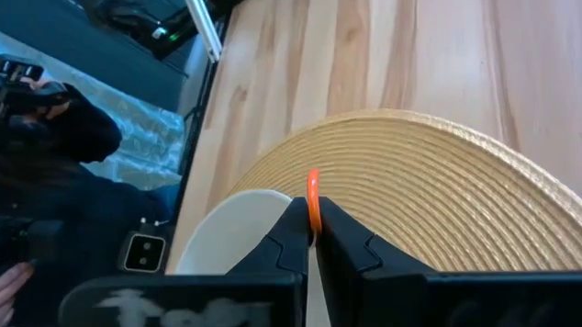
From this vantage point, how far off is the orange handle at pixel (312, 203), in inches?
Maybe 3.8 inches.
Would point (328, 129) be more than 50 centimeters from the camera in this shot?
No
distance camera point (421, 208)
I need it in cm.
The camera is 20.1 centimeters from point (421, 208).
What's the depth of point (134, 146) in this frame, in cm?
209.6 centimeters or so.
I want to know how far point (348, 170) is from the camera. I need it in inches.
9.9 inches, roughly.
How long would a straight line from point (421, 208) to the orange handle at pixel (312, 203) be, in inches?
About 5.3 inches apart.
